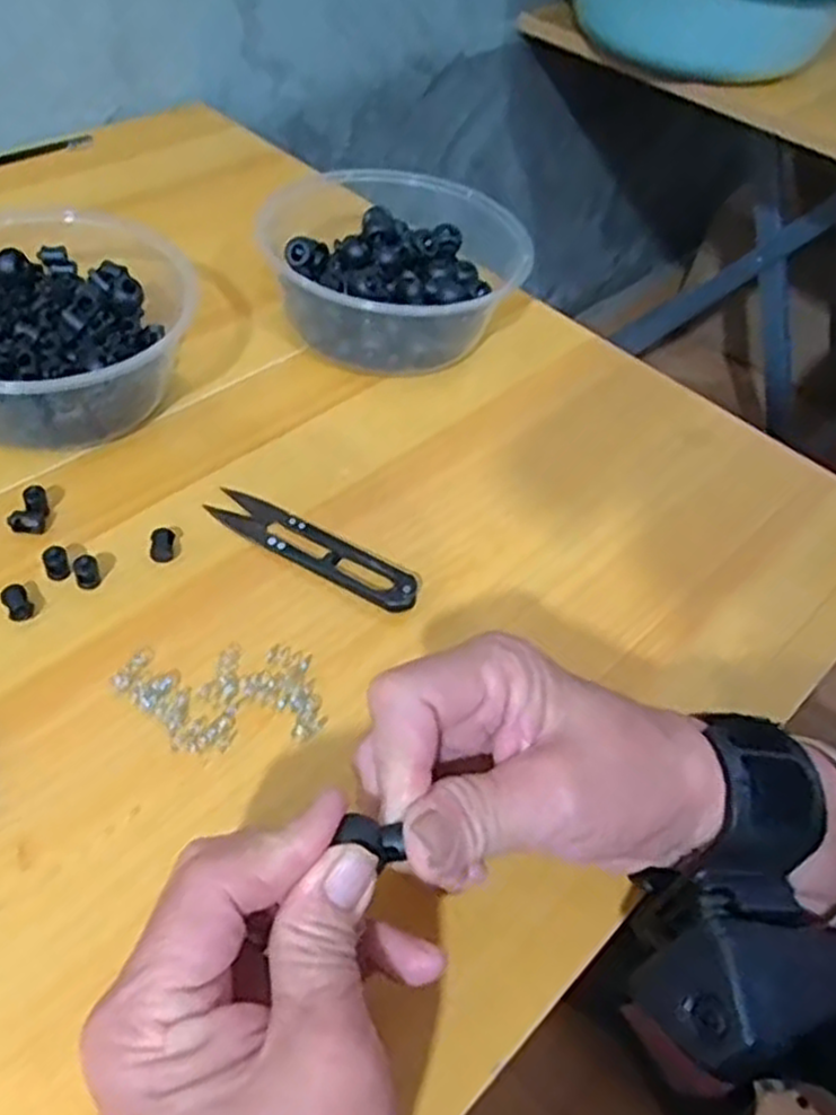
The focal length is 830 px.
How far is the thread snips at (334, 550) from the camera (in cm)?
35.5
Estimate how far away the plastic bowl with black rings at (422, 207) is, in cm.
45.3
